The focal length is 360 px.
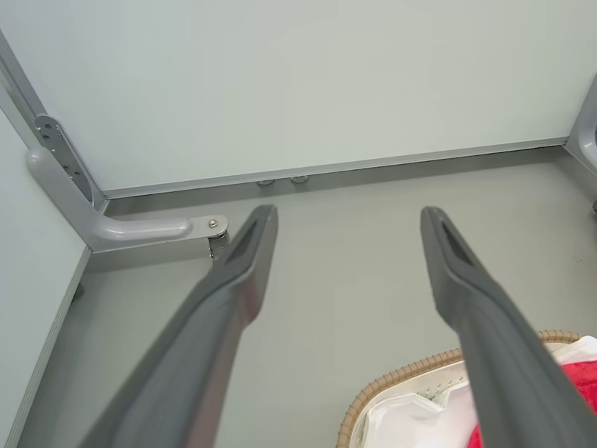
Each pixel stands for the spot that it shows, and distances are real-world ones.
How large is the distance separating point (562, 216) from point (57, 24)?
0.872 meters

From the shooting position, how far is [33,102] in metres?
0.543

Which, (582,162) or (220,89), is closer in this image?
(220,89)

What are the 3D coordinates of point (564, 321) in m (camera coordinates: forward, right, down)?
(0.499, 0.396, 0.147)

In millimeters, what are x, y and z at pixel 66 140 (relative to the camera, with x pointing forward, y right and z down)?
(592, -366, -133)

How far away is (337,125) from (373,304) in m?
0.308

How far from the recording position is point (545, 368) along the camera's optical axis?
58 mm

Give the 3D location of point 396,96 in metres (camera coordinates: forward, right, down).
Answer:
(0.588, 0.169, -0.219)

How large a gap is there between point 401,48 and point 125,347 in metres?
0.615

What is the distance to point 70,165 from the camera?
0.627 meters

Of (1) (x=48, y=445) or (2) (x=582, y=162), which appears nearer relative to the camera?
(1) (x=48, y=445)

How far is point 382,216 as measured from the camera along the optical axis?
0.679 metres

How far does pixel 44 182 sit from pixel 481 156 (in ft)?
2.638

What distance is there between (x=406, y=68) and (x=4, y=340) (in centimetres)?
63.6

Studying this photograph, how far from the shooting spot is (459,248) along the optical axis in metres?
0.085

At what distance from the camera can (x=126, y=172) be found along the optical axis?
654 millimetres

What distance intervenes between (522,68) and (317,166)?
1.322 ft

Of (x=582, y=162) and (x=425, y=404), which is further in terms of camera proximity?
(x=582, y=162)

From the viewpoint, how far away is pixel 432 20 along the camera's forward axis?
501mm

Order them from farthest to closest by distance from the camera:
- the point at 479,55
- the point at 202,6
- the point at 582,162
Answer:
the point at 582,162
the point at 479,55
the point at 202,6

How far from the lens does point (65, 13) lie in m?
0.467

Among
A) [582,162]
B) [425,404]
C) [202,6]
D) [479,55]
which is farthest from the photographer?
[582,162]

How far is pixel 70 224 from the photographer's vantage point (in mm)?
548
